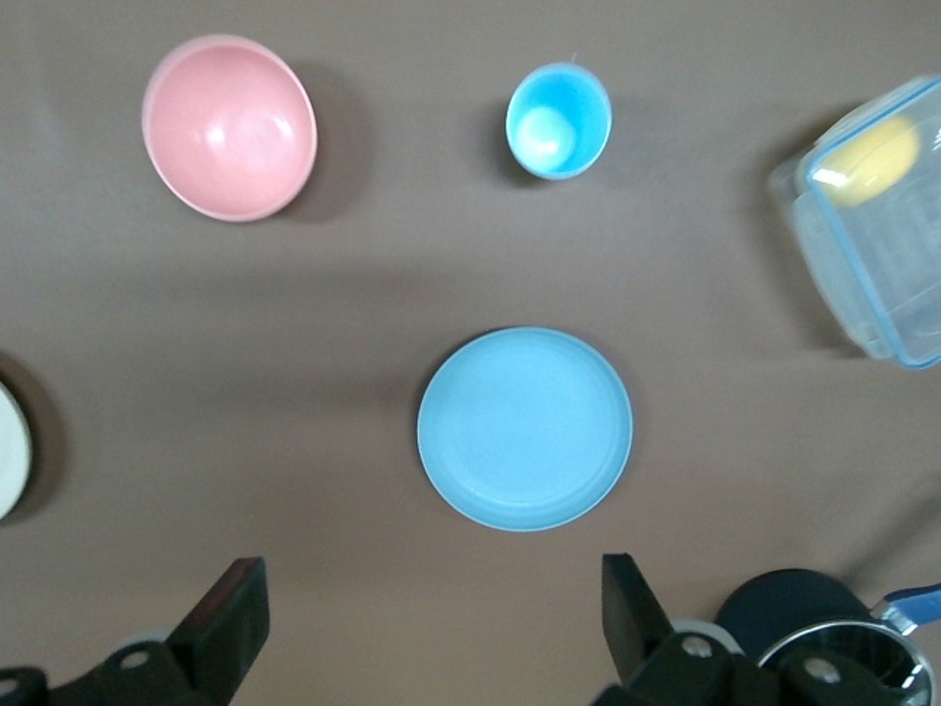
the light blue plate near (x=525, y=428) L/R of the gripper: Right
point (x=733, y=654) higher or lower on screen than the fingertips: Lower
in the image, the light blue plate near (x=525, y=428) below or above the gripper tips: Above
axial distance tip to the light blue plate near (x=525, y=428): 0.385 m
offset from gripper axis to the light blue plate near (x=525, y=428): Right 0.064 m and down 0.056 m
